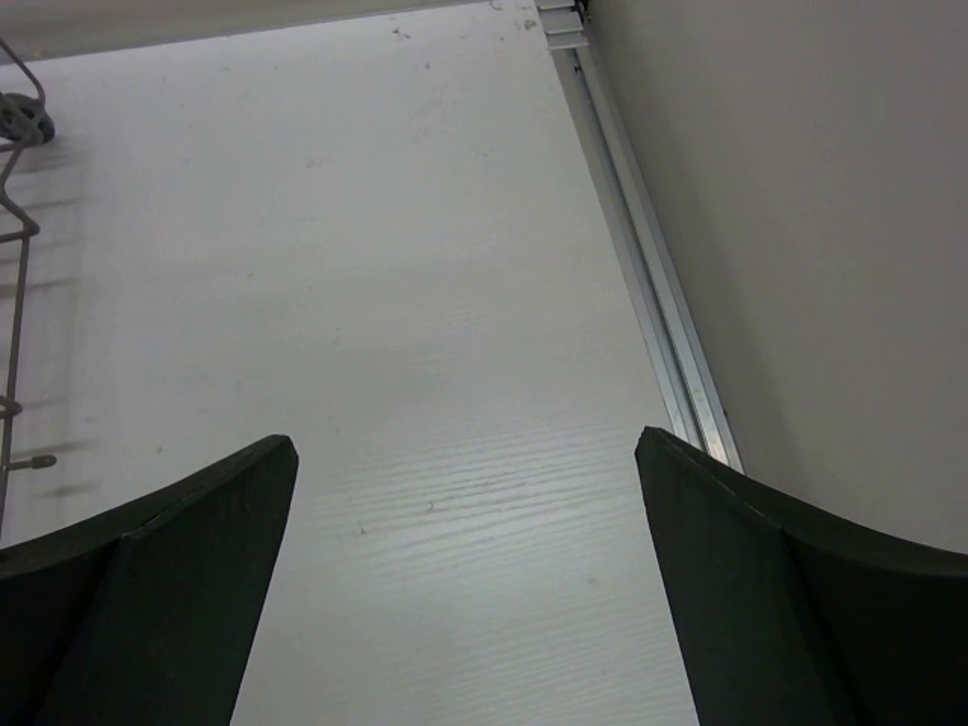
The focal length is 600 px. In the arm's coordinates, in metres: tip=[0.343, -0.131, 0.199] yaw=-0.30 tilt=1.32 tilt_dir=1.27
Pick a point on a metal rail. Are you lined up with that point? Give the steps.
Metal rail: pixel (636, 244)
Going straight down, the gripper lands at: (479, 553)
Error right in the image ≈ 0.104 m
Error up in the image ≈ 0.198 m
Image right, in the arm's axes = (cos(yaw), sin(yaw)) = (cos(-0.30), sin(-0.30)) = (0.955, -0.296)
Image up, in the arm's axes = (-sin(yaw), cos(yaw)) = (0.296, 0.955)
Move = error right × image right + error up × image up = 0.104 × (0.955, -0.296) + 0.198 × (0.296, 0.955) = (0.158, 0.158) m
New position = tip + move = (0.343, -0.131) + (0.158, 0.158) = (0.501, 0.027) m
Distance to move = √(0.158² + 0.158²) = 0.223 m
Lined up (within 0.02 m)? 0.223 ≥ 0.02, so no
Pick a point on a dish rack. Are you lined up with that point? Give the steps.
Dish rack: pixel (23, 115)
Going straight down, the gripper lands at: (479, 553)
Error right in the image ≈ -0.293 m
Error up in the image ≈ 0.267 m
Image right, in the arm's axes = (cos(yaw), sin(yaw)) = (cos(-0.30), sin(-0.30)) = (0.955, -0.296)
Image up, in the arm's axes = (-sin(yaw), cos(yaw)) = (0.296, 0.955)
Move = error right × image right + error up × image up = -0.293 × (0.955, -0.296) + 0.267 × (0.296, 0.955) = (-0.201, 0.342) m
New position = tip + move = (0.343, -0.131) + (-0.201, 0.342) = (0.142, 0.211) m
Distance to move = √((-0.201)² + 0.342²) = 0.397 m
Lined up (within 0.02 m)? 0.397 ≥ 0.02, so no
